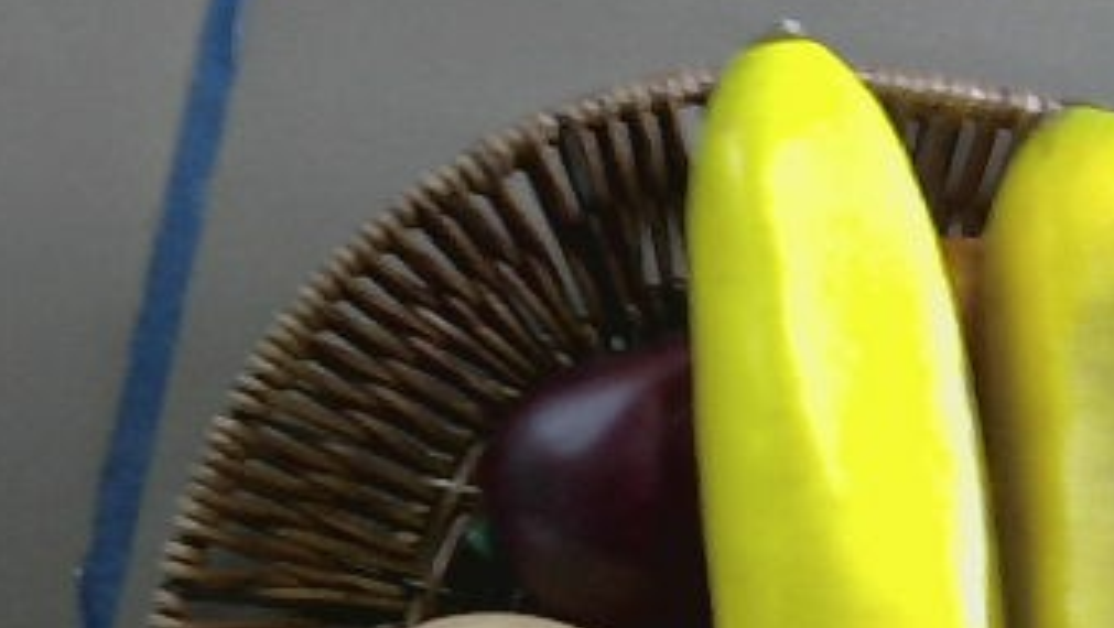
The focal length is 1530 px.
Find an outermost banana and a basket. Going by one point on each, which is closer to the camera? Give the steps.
Outermost banana: at (847, 553), depth ≈ 16.6 cm
Basket: at (533, 256), depth ≈ 27.3 cm
Compare the depths: 16.6 < 27.3
Closer: outermost banana
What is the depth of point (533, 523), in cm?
23.1
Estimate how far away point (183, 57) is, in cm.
32.6
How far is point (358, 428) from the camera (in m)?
0.272
